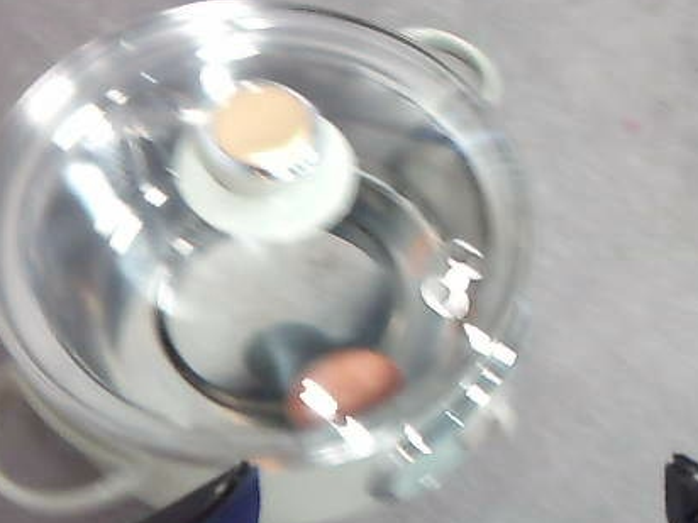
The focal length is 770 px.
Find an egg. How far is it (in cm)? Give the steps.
Pixel: (346, 379)
Endpoints: (285, 402), (395, 366)
Apparent span = √((395 − 285)² + (402 − 366)²) = 116 px
Physical span ≈ 5.8 cm
Distance from the camera = focal length × physical span ÷ apparent span = 770 × 5.8 ÷ 116 = 38.5 cm
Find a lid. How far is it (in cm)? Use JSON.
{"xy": [249, 222], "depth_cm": 30.9}
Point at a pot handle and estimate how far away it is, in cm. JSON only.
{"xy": [0, 386], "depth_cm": 31.6}
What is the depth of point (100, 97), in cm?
36.2
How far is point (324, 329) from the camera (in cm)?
45.6
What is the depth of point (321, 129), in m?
0.32
